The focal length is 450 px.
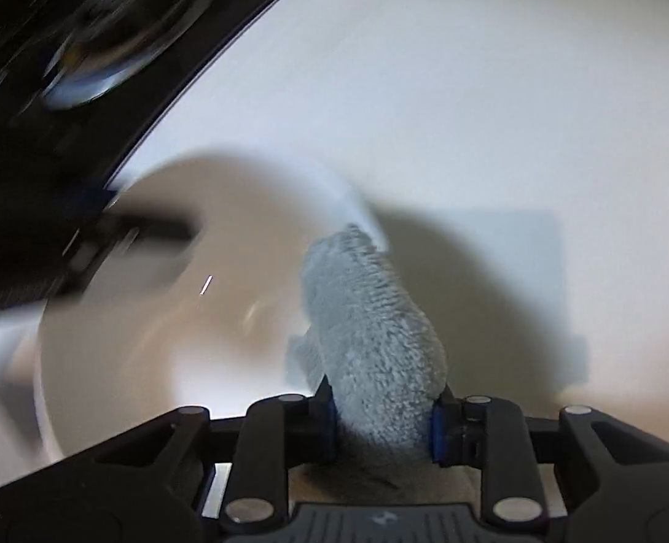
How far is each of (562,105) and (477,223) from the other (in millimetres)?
114

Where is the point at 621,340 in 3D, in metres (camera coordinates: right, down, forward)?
(0.153, 0.038, 0.206)

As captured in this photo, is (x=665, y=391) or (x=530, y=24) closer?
(x=665, y=391)

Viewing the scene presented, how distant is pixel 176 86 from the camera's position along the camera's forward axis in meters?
0.37

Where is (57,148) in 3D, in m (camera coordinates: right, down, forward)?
(-0.281, -0.120, 0.382)

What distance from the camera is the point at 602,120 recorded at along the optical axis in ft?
0.84

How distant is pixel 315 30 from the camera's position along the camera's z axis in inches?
14.09

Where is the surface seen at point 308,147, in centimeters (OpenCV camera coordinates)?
(-1.9, -8.5, 30.6)

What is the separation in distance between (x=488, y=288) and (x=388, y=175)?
0.10 m

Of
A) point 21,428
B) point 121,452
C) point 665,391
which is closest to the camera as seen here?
point 121,452

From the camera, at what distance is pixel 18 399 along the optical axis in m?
0.30

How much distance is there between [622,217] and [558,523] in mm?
237

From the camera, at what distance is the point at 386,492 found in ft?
0.33

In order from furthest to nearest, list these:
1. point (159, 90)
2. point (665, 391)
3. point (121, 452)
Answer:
point (159, 90)
point (665, 391)
point (121, 452)

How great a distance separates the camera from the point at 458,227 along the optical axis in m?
0.26

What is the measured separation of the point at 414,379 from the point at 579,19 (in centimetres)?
35.5

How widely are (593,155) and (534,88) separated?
0.07m

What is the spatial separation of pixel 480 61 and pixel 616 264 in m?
0.18

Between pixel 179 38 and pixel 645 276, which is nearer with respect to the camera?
pixel 645 276

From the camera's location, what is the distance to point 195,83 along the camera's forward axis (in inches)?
14.53

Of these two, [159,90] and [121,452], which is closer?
[121,452]

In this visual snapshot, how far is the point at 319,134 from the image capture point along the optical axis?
30.9 cm

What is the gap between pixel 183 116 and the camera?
1.165 feet
